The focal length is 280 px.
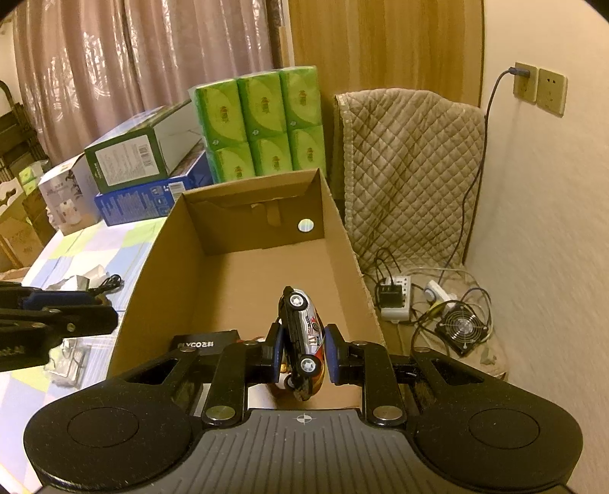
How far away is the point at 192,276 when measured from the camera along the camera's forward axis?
398 mm

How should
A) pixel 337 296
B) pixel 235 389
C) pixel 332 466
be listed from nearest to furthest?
pixel 332 466, pixel 235 389, pixel 337 296

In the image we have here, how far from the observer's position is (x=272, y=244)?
18.44 inches

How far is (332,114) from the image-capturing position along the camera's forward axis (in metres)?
0.605

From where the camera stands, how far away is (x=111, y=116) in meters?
1.247

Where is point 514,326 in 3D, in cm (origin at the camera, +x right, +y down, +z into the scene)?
(54.7, 16.4, 57.8)

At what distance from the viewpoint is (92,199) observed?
60.2 cm

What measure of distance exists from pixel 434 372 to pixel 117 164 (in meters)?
0.663

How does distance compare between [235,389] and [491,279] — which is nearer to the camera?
[235,389]

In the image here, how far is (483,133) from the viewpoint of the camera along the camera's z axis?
593 millimetres

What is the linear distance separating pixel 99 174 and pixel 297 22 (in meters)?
0.568

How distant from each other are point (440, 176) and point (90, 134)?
1904 millimetres

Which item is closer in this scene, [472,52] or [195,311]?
[195,311]

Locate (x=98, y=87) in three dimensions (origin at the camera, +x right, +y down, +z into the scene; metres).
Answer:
(-1.197, -1.033, 1.097)

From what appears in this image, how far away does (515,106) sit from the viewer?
1.481 ft

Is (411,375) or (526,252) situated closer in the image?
(411,375)

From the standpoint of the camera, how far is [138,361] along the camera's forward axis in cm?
22.3

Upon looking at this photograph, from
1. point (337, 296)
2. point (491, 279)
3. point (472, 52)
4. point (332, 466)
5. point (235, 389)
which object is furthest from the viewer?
point (491, 279)

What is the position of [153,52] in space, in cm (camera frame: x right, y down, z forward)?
(-79.9, -112.8, 104.6)

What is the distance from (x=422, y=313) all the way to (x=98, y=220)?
3.017 ft

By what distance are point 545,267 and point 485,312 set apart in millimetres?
254

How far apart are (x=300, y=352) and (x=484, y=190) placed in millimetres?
792

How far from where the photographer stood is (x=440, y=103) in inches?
22.19
